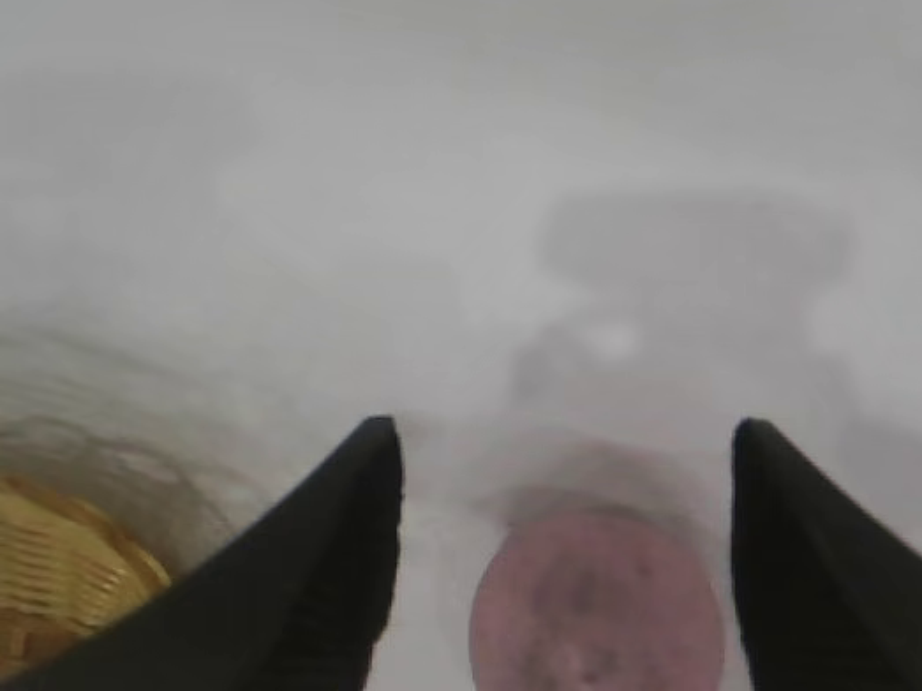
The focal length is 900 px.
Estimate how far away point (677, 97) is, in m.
0.25
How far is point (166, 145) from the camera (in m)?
0.28
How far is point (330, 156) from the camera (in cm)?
26.6
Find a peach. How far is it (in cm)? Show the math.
Location: (598, 609)
Edges: (475, 599), (718, 599)
Span in pixels = 718 − 475 = 243 px
Real span ≈ 6.1 cm
Depth = focal length × real span / span in pixels = 900 × 6.1 / 243 = 22.6 cm
